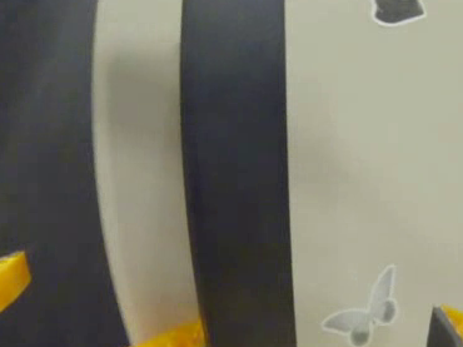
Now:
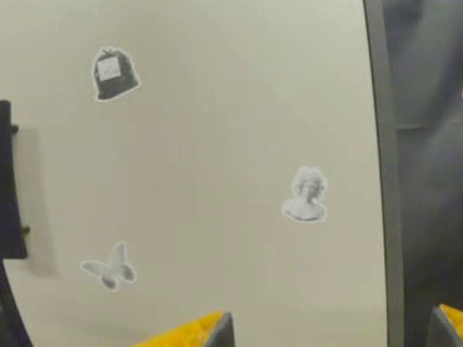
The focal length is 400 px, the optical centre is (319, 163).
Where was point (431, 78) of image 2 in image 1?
out of view
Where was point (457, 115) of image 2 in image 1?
out of view
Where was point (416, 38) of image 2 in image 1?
out of view
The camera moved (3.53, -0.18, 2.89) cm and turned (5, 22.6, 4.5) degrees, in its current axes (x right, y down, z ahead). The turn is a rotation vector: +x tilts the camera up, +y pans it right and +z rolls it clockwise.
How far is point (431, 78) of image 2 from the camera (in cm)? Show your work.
Same point in image 1: out of view, so can't triangulate
Depth by eye ≈ 81.6 cm
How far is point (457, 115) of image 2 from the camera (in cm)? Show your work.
Same point in image 1: out of view, so can't triangulate
Depth by eye ≈ 80.8 cm
